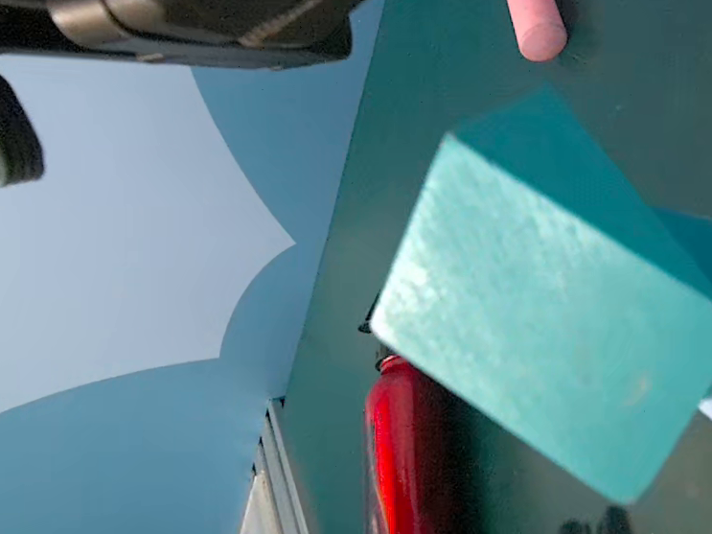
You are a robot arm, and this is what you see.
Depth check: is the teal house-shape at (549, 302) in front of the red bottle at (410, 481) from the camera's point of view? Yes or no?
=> Yes.
